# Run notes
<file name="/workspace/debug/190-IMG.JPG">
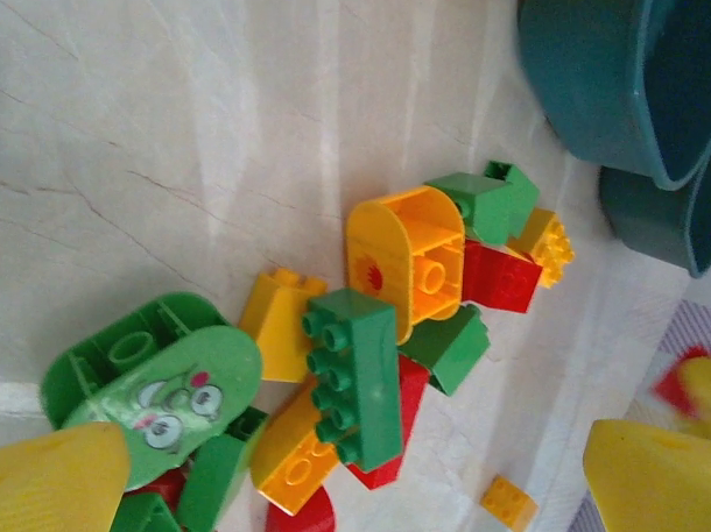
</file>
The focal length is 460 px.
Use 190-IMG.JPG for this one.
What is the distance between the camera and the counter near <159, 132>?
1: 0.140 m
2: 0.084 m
1
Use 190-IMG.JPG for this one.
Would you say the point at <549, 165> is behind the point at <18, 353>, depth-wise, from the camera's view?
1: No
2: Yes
2
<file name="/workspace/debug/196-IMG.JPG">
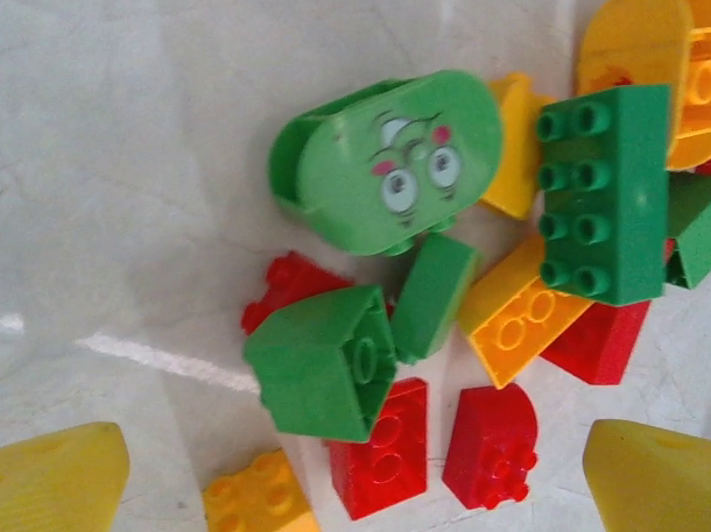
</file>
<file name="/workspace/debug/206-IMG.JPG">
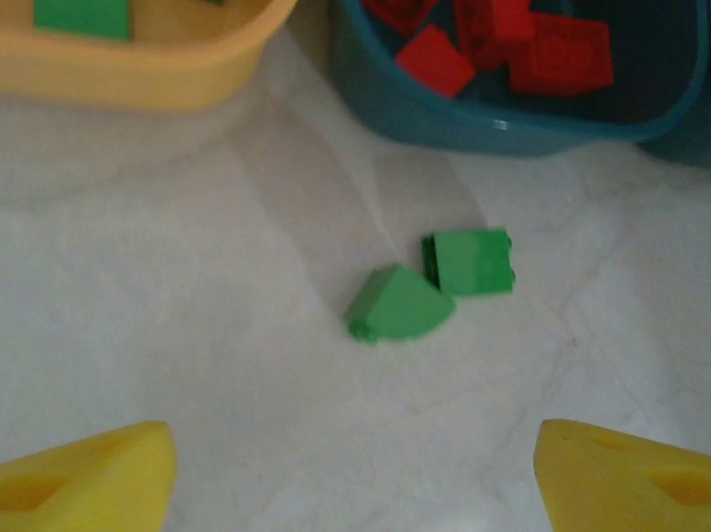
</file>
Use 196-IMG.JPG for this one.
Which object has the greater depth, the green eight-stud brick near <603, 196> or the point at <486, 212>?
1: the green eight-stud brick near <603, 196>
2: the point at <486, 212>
2
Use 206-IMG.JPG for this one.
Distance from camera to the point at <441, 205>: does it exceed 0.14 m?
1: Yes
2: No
1
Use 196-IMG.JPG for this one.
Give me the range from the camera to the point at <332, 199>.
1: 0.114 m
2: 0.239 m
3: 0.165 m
1
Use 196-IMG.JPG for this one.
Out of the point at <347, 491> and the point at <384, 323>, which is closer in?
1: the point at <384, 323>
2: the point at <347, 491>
1
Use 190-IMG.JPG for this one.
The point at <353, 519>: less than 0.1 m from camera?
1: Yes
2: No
2
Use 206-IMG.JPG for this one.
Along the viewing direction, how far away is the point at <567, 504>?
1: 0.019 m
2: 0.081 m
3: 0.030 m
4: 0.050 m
2
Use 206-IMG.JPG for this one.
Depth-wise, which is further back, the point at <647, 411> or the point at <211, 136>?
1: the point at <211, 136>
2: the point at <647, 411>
2
